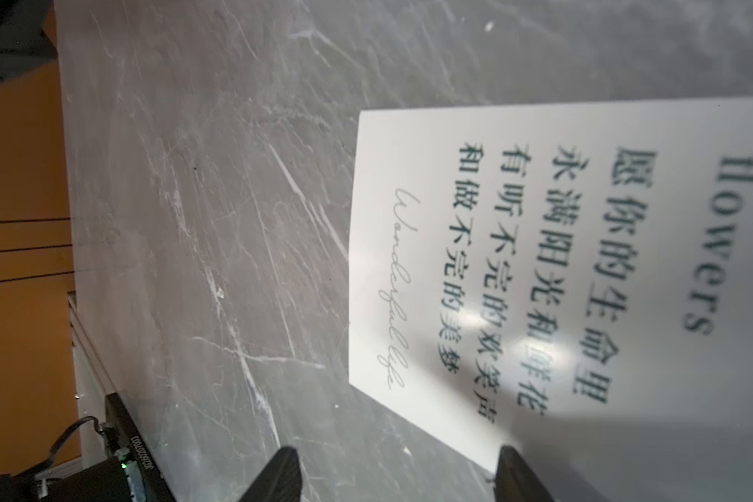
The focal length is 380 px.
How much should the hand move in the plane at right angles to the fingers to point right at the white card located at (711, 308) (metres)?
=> right by 0.060m; up by 0.047m
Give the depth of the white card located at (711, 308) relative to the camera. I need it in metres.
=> 0.072m
